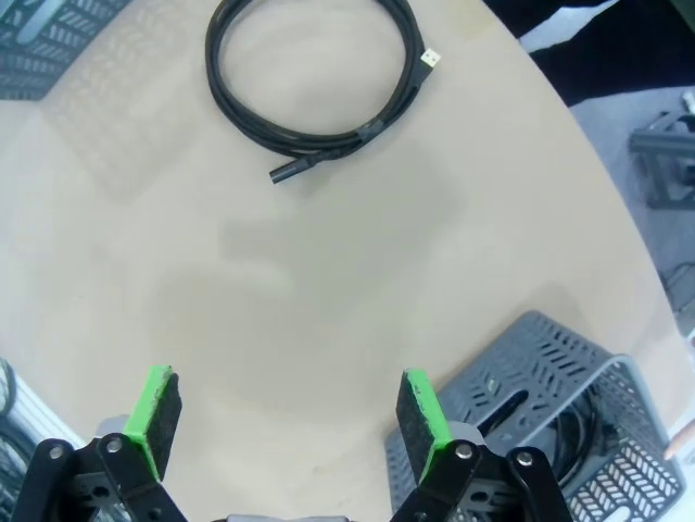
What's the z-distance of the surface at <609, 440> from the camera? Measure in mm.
354 mm.

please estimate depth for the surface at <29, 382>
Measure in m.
0.331 m.

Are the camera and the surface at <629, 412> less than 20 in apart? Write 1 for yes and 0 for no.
1

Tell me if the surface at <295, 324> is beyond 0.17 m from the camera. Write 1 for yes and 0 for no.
1

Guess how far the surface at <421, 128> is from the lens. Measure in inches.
11.6 in.

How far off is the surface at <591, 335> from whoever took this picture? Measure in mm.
352 mm.

